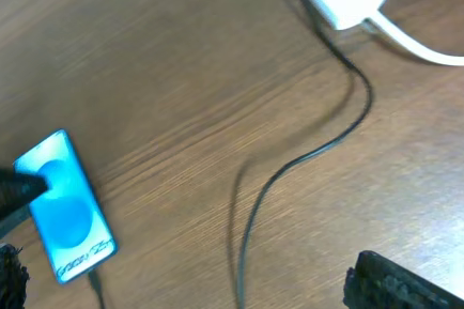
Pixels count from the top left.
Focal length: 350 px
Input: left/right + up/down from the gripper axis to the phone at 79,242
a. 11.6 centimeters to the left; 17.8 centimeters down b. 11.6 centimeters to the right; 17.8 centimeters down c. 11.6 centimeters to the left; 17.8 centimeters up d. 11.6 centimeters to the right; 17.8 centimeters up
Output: a
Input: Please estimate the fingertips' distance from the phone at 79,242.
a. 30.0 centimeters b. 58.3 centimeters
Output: a
